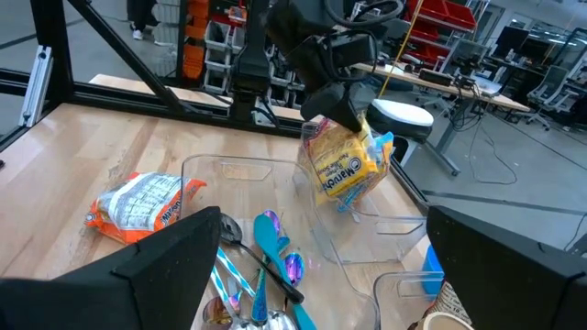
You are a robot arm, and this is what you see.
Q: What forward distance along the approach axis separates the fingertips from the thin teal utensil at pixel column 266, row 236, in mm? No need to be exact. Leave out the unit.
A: 251
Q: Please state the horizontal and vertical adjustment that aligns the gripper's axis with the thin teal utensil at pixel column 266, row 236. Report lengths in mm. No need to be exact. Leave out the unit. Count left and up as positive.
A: 49, -175
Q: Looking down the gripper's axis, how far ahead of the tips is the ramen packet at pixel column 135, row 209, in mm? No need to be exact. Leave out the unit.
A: 224
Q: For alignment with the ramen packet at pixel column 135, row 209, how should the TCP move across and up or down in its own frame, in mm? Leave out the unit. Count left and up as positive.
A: 204, -118
